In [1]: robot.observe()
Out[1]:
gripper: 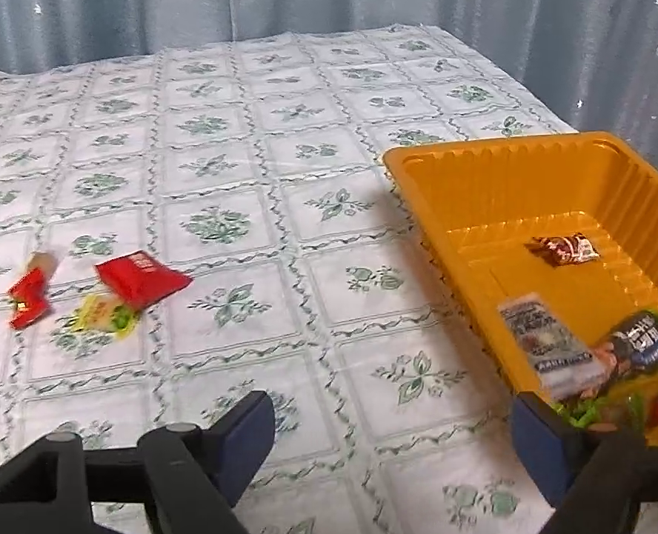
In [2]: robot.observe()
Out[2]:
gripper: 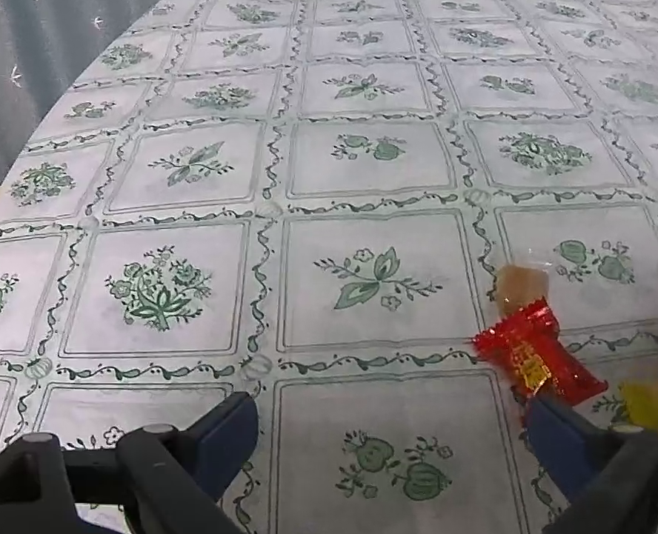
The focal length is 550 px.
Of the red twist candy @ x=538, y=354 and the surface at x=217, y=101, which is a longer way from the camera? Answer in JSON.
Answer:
{"value": "surface at x=217, y=101"}
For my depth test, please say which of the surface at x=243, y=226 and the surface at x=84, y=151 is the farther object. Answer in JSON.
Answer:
{"value": "surface at x=84, y=151"}
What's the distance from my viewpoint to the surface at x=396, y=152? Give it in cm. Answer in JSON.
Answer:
{"value_cm": 30.5}
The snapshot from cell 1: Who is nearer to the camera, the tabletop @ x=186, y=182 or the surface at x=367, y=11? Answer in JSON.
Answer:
{"value": "tabletop @ x=186, y=182"}
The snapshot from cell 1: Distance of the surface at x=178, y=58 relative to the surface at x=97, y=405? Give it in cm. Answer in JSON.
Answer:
{"value_cm": 56.5}
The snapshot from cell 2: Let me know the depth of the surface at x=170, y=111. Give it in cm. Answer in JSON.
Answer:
{"value_cm": 36.2}
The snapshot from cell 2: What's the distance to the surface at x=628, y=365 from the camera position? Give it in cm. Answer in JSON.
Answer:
{"value_cm": 19.8}
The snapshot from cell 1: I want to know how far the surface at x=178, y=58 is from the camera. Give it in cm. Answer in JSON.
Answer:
{"value_cm": 72.4}
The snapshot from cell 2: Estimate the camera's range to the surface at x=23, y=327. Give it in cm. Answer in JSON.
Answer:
{"value_cm": 23.9}
